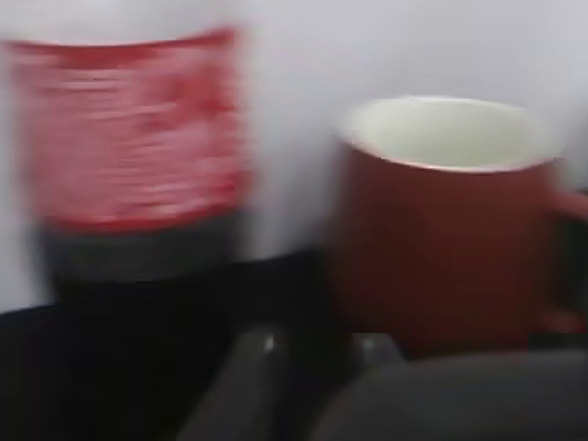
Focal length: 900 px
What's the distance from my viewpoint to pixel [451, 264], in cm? 31.8 cm
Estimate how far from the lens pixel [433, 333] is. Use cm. 32.8 cm
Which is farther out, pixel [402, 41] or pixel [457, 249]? pixel [402, 41]
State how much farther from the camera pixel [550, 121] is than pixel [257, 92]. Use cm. 8.3 cm
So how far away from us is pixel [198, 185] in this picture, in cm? 20.7 cm
